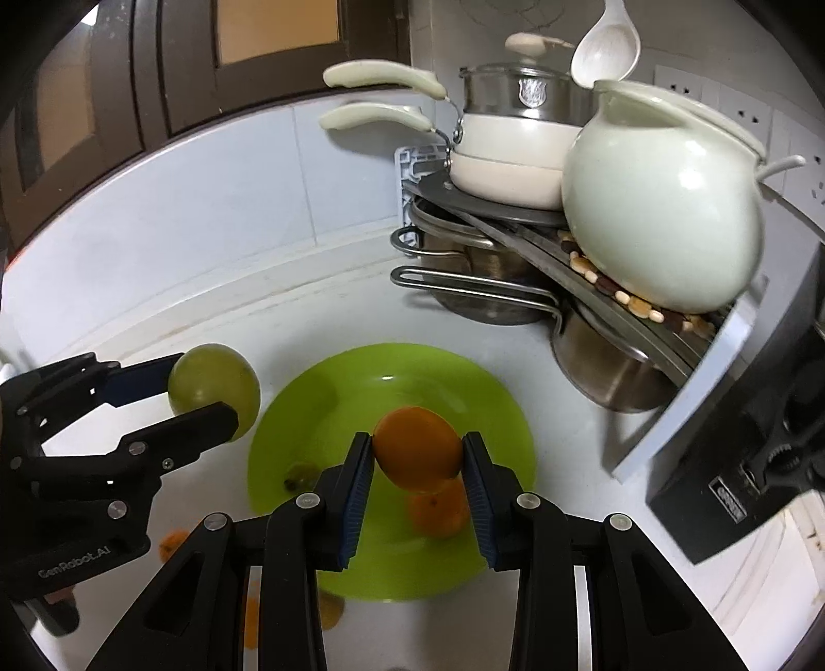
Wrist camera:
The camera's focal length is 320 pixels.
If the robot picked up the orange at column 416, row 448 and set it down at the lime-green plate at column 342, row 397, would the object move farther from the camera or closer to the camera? farther
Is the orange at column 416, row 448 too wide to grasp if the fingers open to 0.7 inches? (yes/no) yes
